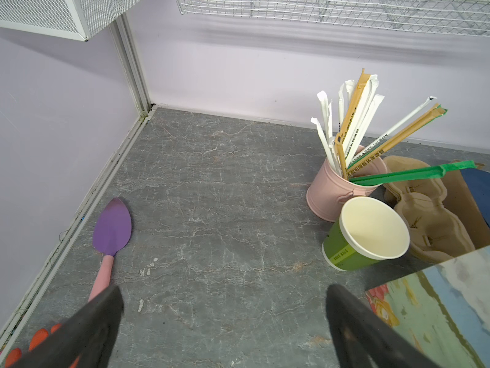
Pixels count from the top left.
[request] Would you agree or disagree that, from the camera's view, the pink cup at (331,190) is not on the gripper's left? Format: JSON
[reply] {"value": "agree"}
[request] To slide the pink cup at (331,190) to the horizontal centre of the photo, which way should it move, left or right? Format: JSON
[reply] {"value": "left"}
